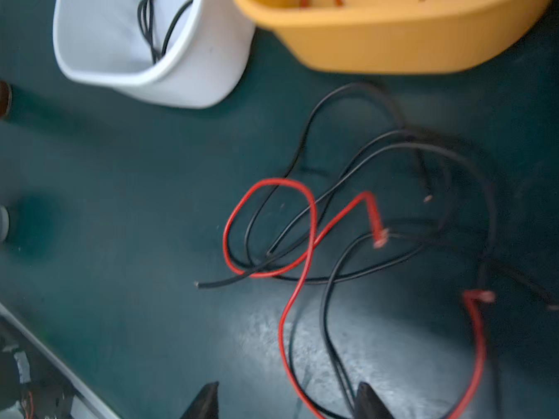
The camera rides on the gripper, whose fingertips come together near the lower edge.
The move that takes the tool tip to the white bin at <102, 50>, in its own frame, is 16 cm left, 12 cm up and 23 cm forward.
Along the tool axis, the yellow bin at <384, 37> sits beyond the tool tip by 9 cm.
To point right at the yellow bin at <384, 37>, I need to shift 5 cm right and 11 cm up.
